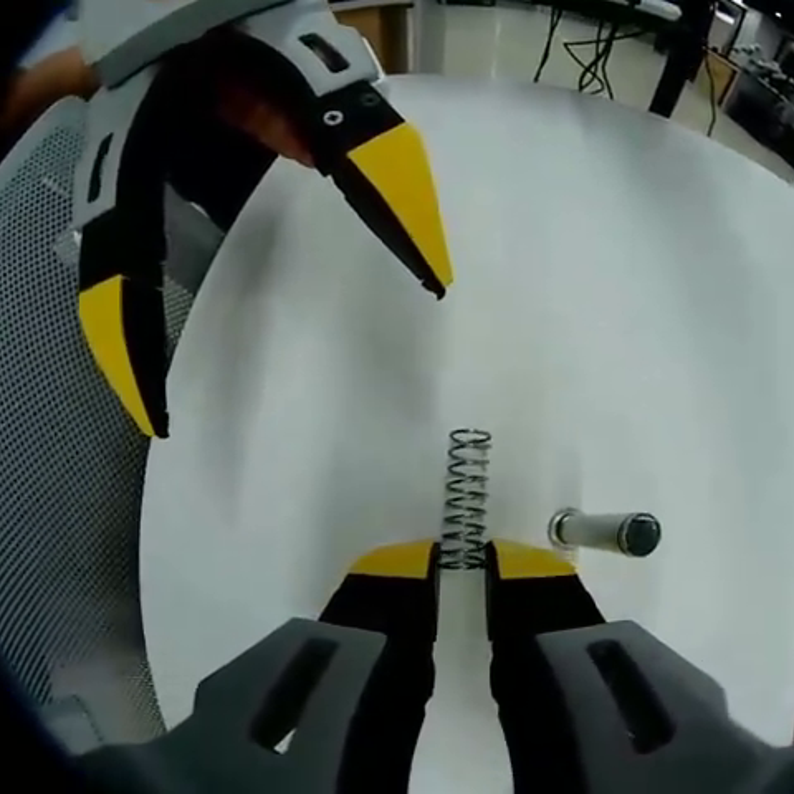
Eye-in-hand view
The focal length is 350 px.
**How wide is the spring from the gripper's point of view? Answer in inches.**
0.6

